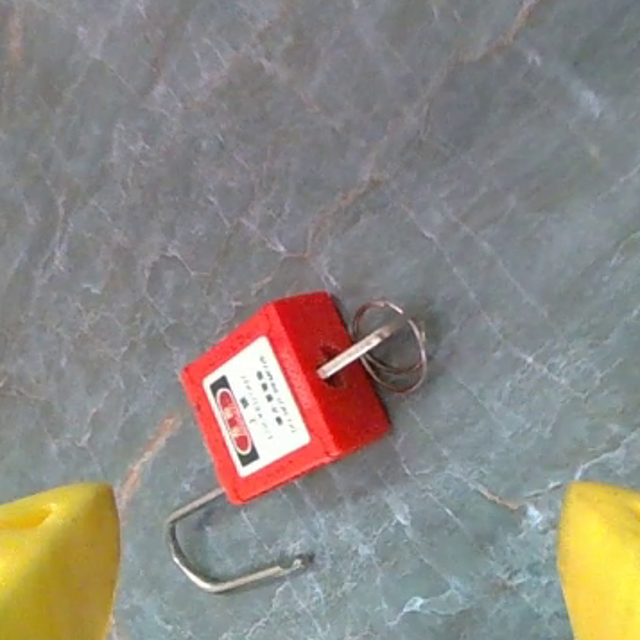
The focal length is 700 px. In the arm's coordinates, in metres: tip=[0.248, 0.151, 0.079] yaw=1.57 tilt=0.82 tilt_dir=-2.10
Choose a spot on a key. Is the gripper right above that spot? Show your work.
Key: at (357, 350)
Where the gripper would land: (559, 410)
Error right in the picture ≈ -0.034 m
Error up in the picture ≈ 0.012 m
Picture right, in the arm's axes = (cos(yaw), sin(yaw)) = (cos(1.57), sin(1.57)) = (0.001, 1.000)
Picture up, in the arm's axes = (-sin(yaw), cos(yaw)) = (-1.000, 0.001)
Move = error right × picture right + error up × picture up = -0.034 × (0.001, 1.000) + 0.012 × (-1.000, 0.001) = (-0.012, -0.034) m
Goal = tip + move = (0.248, 0.151) + (-0.012, -0.034) = (0.236, 0.117) m
Distance to move = √((-0.012)² + (-0.034)²) = 0.036 m
Lined up (within 0.02 m)? 0.036 ≥ 0.02, so no
